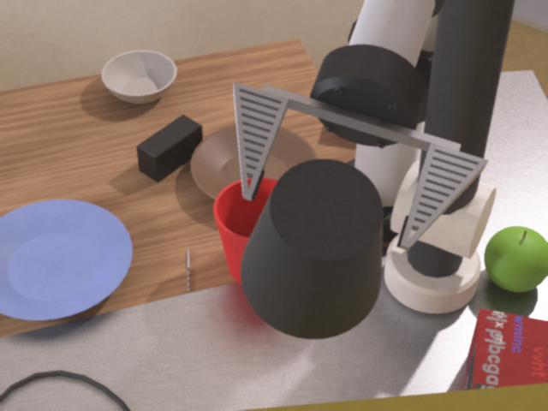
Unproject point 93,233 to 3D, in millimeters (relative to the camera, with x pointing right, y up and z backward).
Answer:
(-191, -30, -1024)

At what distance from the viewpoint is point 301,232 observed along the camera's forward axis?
50.9cm

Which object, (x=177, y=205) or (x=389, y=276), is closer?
(x=389, y=276)

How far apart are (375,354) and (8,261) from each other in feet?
1.274

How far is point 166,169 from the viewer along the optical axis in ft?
3.581

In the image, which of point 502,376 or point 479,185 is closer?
point 502,376

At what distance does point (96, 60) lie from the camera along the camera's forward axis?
1591 millimetres

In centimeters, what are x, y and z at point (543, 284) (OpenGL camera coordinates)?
(27.7, -8.1, -99.3)

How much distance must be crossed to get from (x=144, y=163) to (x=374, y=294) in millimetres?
563

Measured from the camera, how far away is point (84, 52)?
157.8cm

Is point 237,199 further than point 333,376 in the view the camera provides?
Yes

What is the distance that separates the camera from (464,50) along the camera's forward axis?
29.14 inches

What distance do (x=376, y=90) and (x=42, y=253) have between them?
548 millimetres

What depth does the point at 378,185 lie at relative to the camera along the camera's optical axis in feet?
3.284

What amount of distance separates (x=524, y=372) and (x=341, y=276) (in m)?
0.372

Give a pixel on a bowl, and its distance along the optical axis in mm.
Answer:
[139,75], 1223 mm

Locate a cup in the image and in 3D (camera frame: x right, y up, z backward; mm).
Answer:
[316,251], at (22, -24, -505)

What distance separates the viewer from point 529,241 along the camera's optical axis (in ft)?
3.120

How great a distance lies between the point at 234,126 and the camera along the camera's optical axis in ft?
3.703
